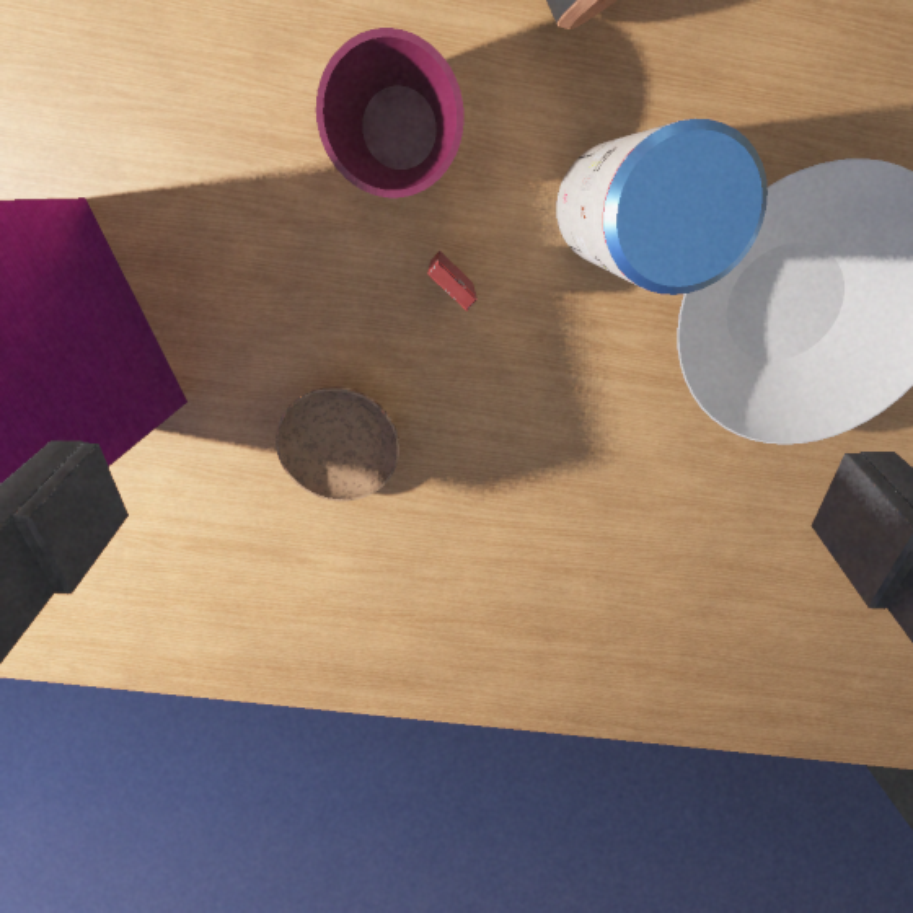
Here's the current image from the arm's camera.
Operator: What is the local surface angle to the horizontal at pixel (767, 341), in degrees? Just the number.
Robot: 0
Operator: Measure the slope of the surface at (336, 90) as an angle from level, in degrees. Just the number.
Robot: 81
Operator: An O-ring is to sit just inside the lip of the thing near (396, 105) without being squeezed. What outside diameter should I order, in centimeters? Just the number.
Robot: 6.2
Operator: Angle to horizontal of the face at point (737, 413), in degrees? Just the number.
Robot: 44
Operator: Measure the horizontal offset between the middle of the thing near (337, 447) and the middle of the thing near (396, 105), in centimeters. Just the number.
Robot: 19.0
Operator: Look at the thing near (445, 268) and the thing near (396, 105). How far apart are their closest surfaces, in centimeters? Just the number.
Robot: 3.3
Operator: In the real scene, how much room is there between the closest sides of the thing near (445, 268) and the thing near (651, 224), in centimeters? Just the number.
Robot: 5.9
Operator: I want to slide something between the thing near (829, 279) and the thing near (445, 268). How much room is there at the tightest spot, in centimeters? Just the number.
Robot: 11.6
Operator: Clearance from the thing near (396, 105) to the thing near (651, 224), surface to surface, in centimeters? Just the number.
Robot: 6.1
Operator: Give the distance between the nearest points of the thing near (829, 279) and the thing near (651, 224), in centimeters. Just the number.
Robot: 1.5
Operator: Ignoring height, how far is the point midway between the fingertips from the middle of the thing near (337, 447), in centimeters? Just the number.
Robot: 13.6
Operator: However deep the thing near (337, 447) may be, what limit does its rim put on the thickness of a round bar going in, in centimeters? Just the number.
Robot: 7.8
